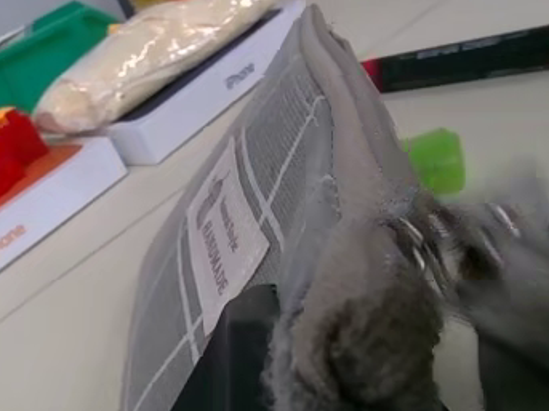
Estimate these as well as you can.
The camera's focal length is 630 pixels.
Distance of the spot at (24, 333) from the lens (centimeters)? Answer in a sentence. The depth of the spot at (24, 333) is 26.6cm.
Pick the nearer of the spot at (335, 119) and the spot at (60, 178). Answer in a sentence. Between the spot at (335, 119) and the spot at (60, 178), the one that comes first in depth is the spot at (335, 119).
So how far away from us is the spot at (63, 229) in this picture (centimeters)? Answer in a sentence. In this image, the depth of the spot at (63, 229) is roughly 35.4cm.
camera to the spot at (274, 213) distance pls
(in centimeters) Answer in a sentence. By my estimate, the spot at (274, 213) is 12.3cm from the camera.
